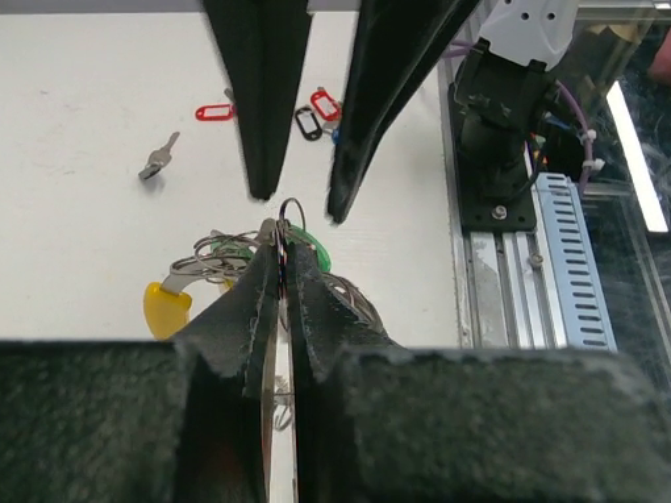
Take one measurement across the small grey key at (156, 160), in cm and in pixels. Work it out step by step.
True span ≈ 6.3 cm
Edge pixels: (139, 178), (177, 140)
Apparent span = √((177 − 139)² + (178 − 140)²) = 54 px
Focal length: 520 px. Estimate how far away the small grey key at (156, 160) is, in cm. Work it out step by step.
Depth = focal length × true span / apparent span = 520 × 6.3 / 54 = 60.7 cm
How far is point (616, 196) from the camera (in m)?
0.507
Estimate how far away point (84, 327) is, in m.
0.472
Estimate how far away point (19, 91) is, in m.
0.670
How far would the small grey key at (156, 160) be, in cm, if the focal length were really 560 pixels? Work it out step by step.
Depth = focal length × true span / apparent span = 560 × 6.3 / 54 = 65.3 cm
